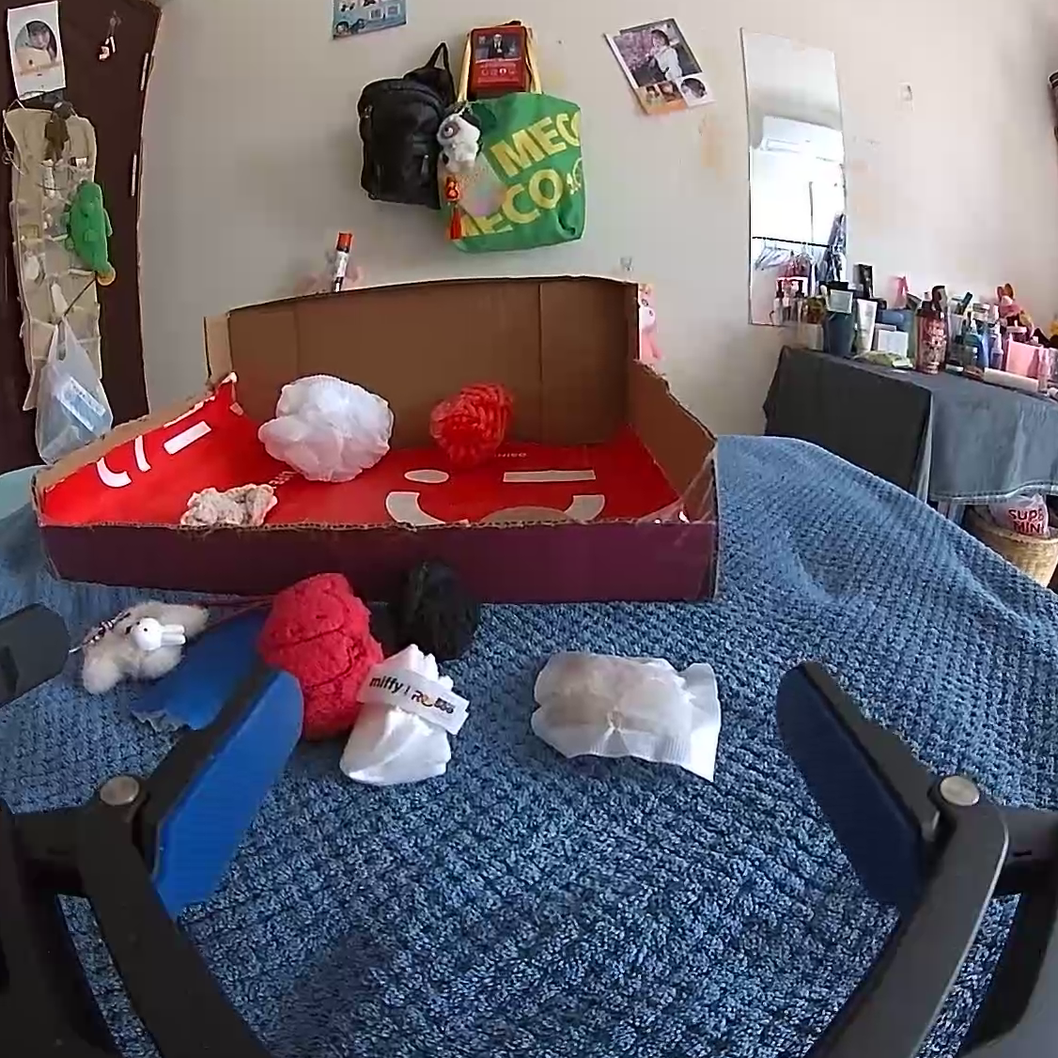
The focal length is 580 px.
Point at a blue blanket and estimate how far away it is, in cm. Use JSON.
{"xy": [865, 604], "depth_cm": 22.9}
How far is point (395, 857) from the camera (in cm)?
12.3
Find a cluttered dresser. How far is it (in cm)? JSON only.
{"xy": [997, 435], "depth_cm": 79.7}
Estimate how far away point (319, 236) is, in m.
1.31
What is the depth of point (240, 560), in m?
0.23
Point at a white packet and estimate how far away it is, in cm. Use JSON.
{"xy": [626, 703], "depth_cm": 15.9}
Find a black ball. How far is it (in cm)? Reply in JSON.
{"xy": [438, 609], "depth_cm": 20.3}
